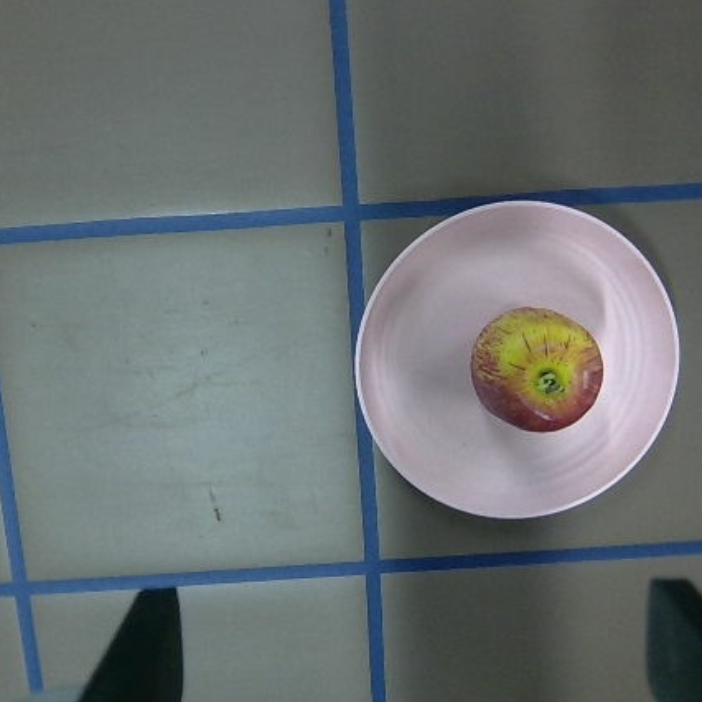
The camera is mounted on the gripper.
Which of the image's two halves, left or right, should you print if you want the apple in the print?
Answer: Right.
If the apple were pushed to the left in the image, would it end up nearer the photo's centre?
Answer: Yes.
